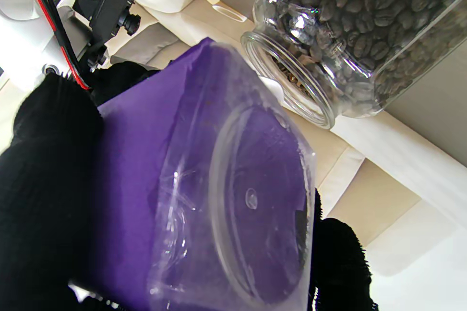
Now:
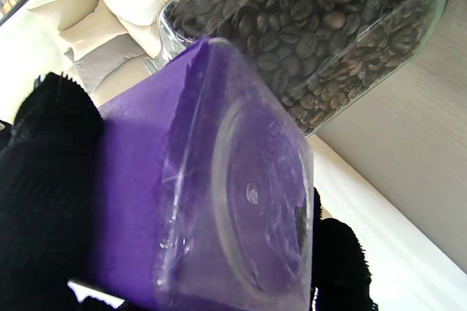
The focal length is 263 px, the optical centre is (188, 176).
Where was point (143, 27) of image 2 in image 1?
[173, 14]
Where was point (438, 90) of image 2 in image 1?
out of view
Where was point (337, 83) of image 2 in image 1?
[444, 33]
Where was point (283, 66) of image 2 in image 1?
[399, 21]
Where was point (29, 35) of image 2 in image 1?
hidden
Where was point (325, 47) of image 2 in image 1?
out of view
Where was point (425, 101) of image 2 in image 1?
out of view
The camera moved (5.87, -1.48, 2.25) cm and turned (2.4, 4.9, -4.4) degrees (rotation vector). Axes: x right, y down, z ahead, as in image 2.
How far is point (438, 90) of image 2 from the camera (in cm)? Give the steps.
In image 1: out of view, so can't triangulate
Estimated depth ≈ 17.5 cm
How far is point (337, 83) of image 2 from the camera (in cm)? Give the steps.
In image 1: (444, 33)
Lens distortion: too large to triangulate
Estimated depth ≈ 13.7 cm
